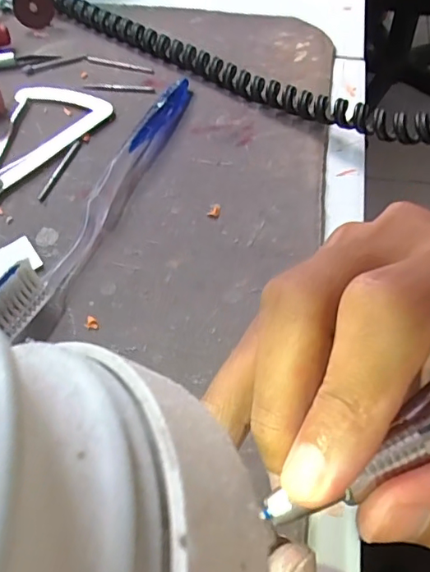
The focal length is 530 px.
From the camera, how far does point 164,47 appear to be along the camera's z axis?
0.322 metres

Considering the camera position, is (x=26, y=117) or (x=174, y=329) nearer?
(x=174, y=329)

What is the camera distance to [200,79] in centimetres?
31.3

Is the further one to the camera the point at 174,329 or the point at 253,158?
the point at 253,158

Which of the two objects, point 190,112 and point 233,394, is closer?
point 233,394

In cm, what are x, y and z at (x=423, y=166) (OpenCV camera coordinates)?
(50.1, -28.9, 127.2)

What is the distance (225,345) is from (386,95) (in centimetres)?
127.0

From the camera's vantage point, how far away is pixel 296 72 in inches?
12.53

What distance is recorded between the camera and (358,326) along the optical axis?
11.0 cm

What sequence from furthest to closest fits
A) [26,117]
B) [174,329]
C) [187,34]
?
[187,34], [26,117], [174,329]

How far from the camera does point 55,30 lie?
0.355 m

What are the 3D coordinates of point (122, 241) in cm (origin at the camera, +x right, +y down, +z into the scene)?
(-4.2, -2.0, 24.3)

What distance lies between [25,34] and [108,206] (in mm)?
180

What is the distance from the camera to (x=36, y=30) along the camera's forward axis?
0.353m

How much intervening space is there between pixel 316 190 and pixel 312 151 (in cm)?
2.8

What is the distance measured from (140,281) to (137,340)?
28 millimetres

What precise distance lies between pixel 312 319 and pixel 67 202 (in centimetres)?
17.4

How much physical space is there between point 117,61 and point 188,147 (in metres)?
0.092

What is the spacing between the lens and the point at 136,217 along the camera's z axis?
0.828 ft

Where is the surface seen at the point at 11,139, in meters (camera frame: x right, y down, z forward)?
(-0.109, -0.078, 0.285)

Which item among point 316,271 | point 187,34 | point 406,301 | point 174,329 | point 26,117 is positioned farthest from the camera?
point 187,34

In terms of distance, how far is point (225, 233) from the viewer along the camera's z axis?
0.244 m

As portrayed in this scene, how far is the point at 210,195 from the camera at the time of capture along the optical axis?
257 mm
